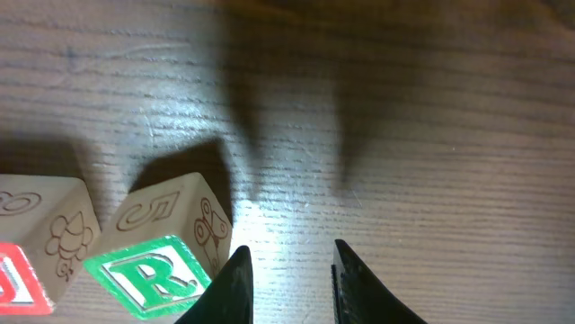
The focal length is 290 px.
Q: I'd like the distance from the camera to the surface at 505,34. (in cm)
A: 8.3 cm from the camera.
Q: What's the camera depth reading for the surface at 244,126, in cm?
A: It's about 9.3 cm away.
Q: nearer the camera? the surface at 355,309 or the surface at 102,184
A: The surface at 355,309 is the nearer one.
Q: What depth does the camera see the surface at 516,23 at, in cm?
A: Roughly 8.1 cm from the viewpoint.
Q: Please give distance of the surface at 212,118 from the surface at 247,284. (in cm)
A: Straight line: 5.1 cm.
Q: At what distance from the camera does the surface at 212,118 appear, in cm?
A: 9.2 cm from the camera.
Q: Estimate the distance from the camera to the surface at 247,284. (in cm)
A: It's about 8.2 cm away.
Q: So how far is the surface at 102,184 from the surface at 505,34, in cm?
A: I get 13.6 cm.
